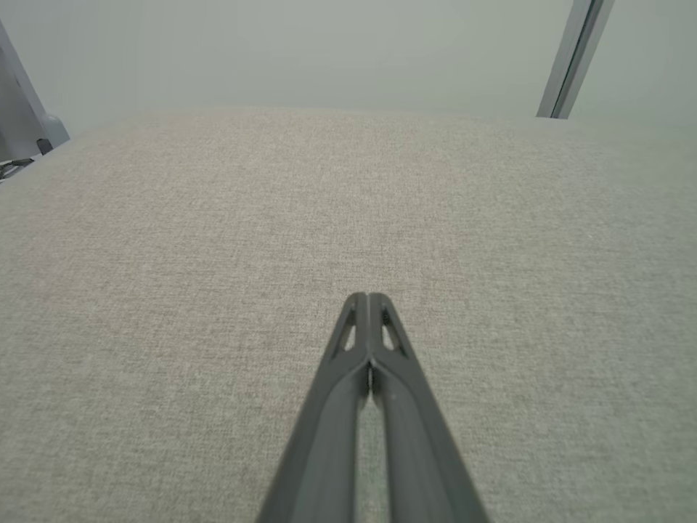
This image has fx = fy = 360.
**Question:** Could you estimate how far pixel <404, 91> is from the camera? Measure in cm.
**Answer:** 61.6 centimeters

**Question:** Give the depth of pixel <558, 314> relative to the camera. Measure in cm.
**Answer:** 16.7 centimeters

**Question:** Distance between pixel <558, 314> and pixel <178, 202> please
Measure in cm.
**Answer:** 23.8 centimeters

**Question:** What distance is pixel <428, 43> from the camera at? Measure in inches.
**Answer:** 22.1 inches

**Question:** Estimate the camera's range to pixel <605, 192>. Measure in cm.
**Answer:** 23.9 centimeters

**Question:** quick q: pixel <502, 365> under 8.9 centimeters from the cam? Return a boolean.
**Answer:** false

